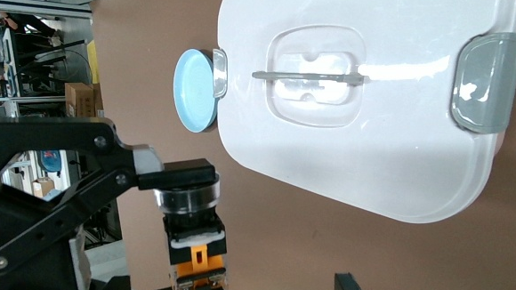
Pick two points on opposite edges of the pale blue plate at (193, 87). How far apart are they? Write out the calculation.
Real span ≈ 18.6 cm
Edge pixels: (189, 50), (199, 130)
Span in pixels = sqrt((199 - 189)^2 + (130 - 50)^2) = 81 px
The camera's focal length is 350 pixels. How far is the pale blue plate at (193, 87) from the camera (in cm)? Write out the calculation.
Distance from the camera = focal length * real span / span in pixels = 350 * 18.6 / 81 = 80.4 cm
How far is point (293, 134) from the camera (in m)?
0.379
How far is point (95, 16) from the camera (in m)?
1.307
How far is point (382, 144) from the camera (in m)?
0.300
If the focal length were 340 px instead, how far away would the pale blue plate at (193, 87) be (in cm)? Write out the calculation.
Distance from the camera = focal length * real span / span in pixels = 340 * 18.6 / 81 = 78.1 cm
